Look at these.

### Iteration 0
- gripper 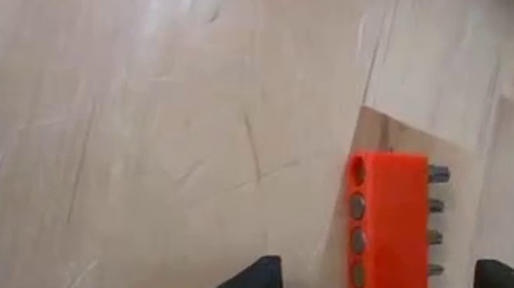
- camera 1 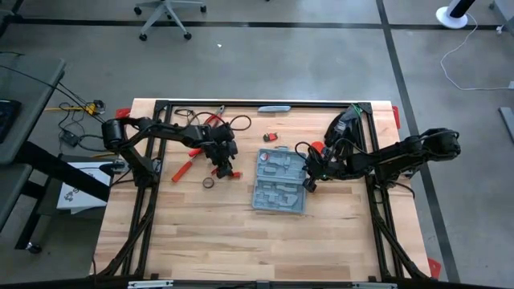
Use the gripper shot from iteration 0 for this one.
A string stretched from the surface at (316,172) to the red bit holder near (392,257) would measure 2.5 cm.

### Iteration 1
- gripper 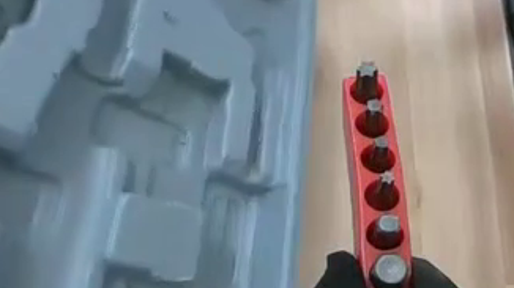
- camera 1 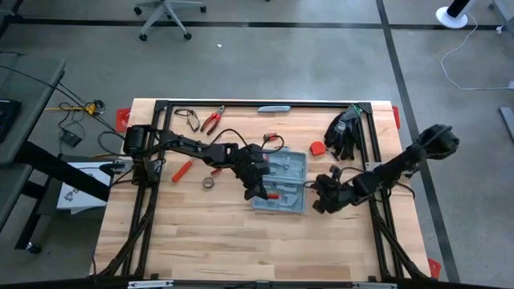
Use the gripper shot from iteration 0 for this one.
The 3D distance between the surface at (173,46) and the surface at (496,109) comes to 8.4 cm.
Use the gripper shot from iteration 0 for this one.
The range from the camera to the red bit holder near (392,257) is 10.8 cm.
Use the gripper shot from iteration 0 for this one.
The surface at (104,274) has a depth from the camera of 9.6 cm.
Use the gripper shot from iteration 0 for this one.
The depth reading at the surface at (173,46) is 10.3 cm.
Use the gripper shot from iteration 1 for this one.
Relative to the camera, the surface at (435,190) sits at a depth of 27.1 cm.
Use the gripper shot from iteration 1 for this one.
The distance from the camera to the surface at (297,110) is 20.6 cm.
